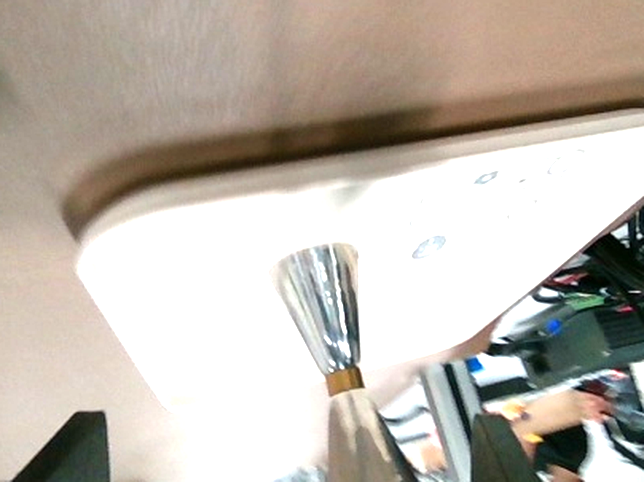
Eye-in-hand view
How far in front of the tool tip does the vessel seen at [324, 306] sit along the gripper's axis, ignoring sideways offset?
Counting only the direction the gripper points, the vessel seen at [324, 306] is ahead of the jaw tips by 8.2 centimetres.
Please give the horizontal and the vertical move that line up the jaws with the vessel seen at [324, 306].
Lining the jaws up with the vessel seen at [324, 306] requires a translation of 0.8 centimetres to the right and 2.0 centimetres up.
